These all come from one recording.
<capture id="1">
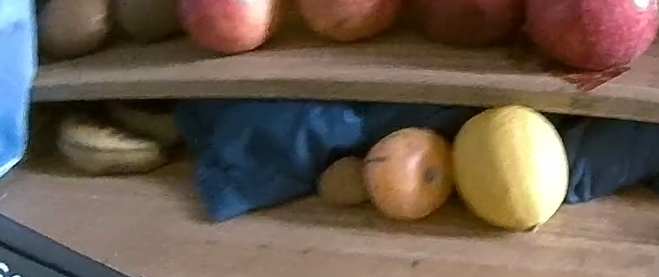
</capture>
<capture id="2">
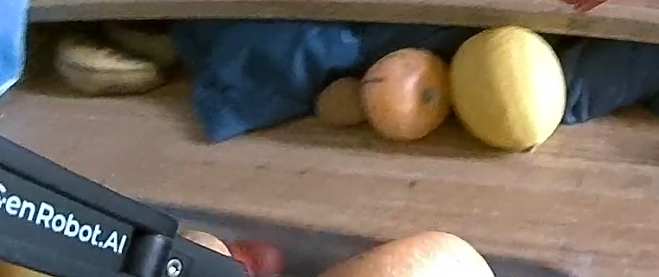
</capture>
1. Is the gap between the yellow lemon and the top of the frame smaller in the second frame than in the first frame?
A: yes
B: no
A
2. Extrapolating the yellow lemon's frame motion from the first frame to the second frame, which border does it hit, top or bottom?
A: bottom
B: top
B
